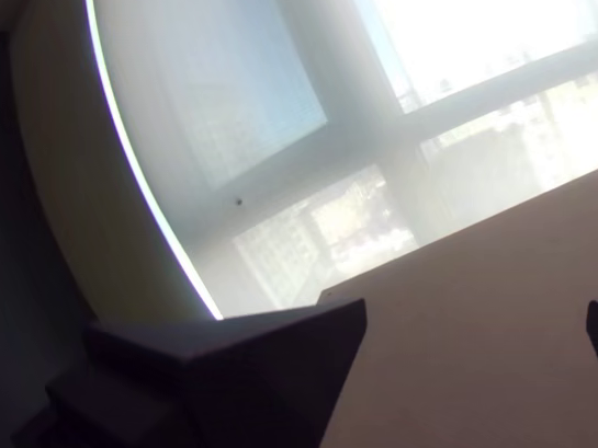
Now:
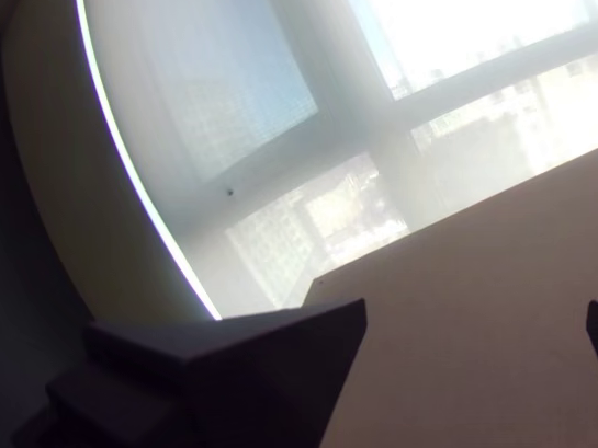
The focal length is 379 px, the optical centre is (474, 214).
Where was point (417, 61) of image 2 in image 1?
[426, 74]
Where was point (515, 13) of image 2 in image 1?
[524, 26]
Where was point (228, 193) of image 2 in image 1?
[237, 202]
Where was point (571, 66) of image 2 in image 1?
[578, 79]
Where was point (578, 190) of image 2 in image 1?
[586, 205]
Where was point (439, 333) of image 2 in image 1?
[447, 347]
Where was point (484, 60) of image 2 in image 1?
[493, 73]
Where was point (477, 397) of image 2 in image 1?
[485, 410]
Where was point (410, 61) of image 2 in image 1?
[418, 73]
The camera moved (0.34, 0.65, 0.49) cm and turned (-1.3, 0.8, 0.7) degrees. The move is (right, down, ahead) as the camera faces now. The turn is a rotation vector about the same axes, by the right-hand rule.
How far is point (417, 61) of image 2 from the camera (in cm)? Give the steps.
Same point in image 1: (426, 74)
Lens distortion: too large to triangulate
Depth ≈ 61.4 cm
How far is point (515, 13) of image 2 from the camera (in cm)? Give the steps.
Same point in image 1: (524, 26)
Lens distortion: too large to triangulate
Depth ≈ 60.9 cm
